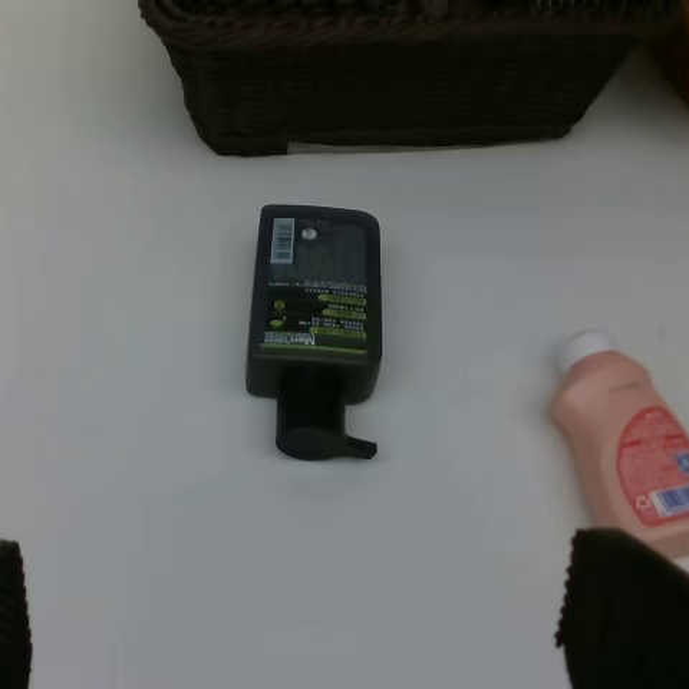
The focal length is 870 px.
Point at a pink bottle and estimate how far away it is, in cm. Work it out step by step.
Position in the image: (648, 481)
Edges: (564, 349), (686, 553)
Size in pixels = √((686 - 564)² + (553 - 349)²) = 238 px
True size ≈ 11.2 cm
Distance from the camera = focal length · true size / size in pixels = 870 · 11.2 / 238 = 40.9 cm
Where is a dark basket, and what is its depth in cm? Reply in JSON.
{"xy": [279, 72], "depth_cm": 46.9}
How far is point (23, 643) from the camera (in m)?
0.121
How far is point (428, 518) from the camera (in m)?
0.399
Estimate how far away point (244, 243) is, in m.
0.488
